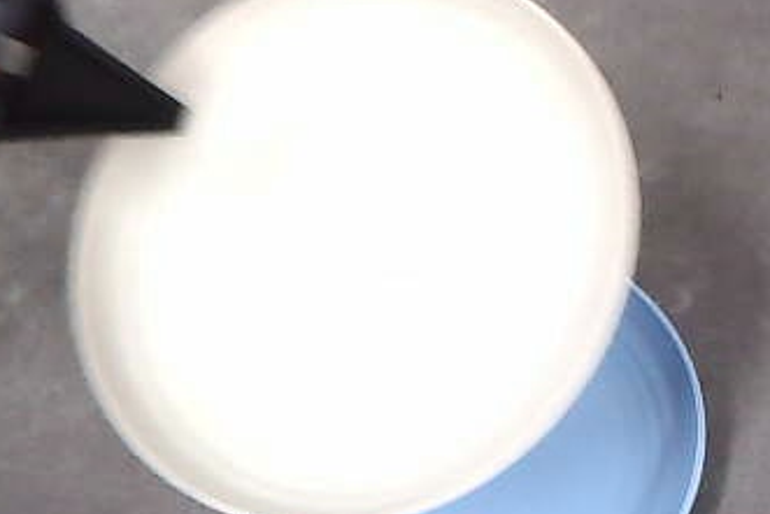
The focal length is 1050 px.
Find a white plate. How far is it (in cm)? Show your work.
Position in the image: (347, 287)
Edge pixels: (188, 492), (525, 1)
Size in the image = sqrt((525 - 188)**2 + (492 - 1)**2) = 596 px
True size ~ 19.9 cm
Distance from the camera = focal length * true size / size in the image = 1050 * 19.9 / 596 = 35.1 cm
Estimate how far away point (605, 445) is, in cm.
43.7
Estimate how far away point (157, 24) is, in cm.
64.7
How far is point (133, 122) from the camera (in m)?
0.374
